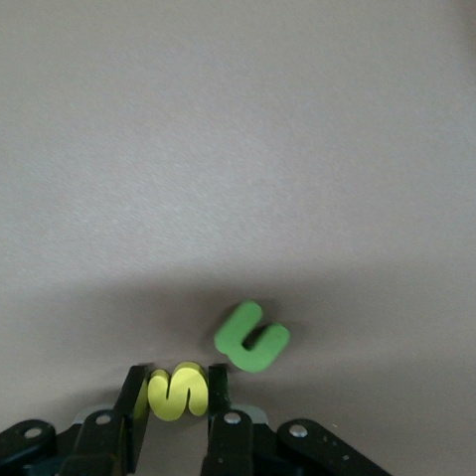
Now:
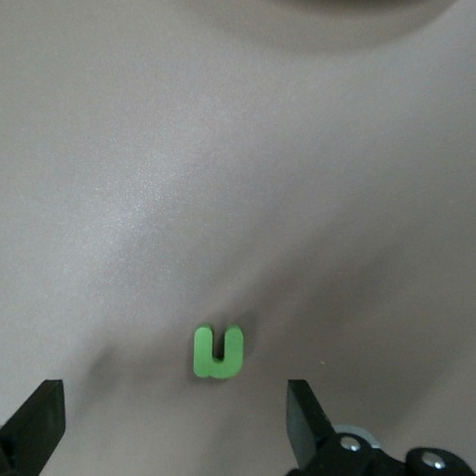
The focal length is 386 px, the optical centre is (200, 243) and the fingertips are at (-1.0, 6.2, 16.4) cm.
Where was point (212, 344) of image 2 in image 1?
[252, 327]
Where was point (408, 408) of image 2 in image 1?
out of view
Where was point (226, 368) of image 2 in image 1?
[248, 359]
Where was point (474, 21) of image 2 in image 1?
out of view
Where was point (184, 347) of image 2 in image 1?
[221, 311]
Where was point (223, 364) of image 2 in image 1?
[248, 353]
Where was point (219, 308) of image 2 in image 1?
[278, 298]
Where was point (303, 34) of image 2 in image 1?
out of view
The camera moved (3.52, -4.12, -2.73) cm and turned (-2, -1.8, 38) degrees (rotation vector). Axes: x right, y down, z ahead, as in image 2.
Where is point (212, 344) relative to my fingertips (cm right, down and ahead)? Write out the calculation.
Match in image 1: (252, 327)
Lens distortion: small
Corrected for the turn = (252, 327) rotated by (2, 1.8, -38) degrees = (300, 261)
Disparity in x = 300 - 212 = 88 px
Pixels from centre = 300 - 200 = 100 px
Depth = (focal length * move right - pixels from centre * move ahead) / disparity = (386 * 3.52 - 100 * (-2.73)) / 88 = (1358.72 - (-273)) / 88 = 1631.72 / 88 = 18.5 cm
Right of the camera = (x - centre x) * depth / focal length = (212 - 200) * 18.5 / 386 = 0.6 cm
Down from the camera = (y - centre y) * depth / focal length = (344 - 243) * 18.5 / 386 = 4.8 cm
Offset = (right, down, depth) - fingertips = (0.6, 4.8, 18.5) - (-1.0, 6.2, 16.4) = (1.6, -1.4, 2.1) cm
Would the fingertips close on that exact spot? no
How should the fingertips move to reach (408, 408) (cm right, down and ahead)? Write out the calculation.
Match in image 1: out of view, so can't triangulate
Depth: about 18.9 cm
Right of the camera: about 10.3 cm
Down from the camera: about 8.2 cm
Offset = (right, down, depth) - fingertips = (10.3, 8.2, 18.9) - (-1.0, 6.2, 16.4) = (11.3, 2.0, 2.5) cm
Would the fingertips close on that exact spot? no
